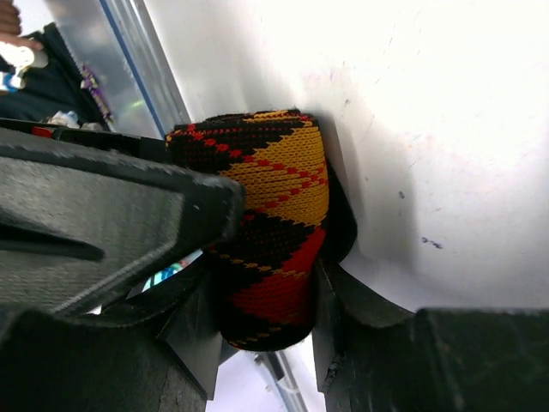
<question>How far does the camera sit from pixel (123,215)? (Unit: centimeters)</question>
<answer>7.6 centimeters</answer>
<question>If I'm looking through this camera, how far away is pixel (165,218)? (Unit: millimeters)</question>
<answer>76 millimeters</answer>
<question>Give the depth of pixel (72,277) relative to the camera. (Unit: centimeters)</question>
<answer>7.9 centimeters</answer>
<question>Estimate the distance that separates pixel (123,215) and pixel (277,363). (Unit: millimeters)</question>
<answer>375 millimeters</answer>
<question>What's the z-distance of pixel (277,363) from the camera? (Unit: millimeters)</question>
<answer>400 millimeters</answer>
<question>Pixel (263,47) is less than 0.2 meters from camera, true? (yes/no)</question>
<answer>yes</answer>
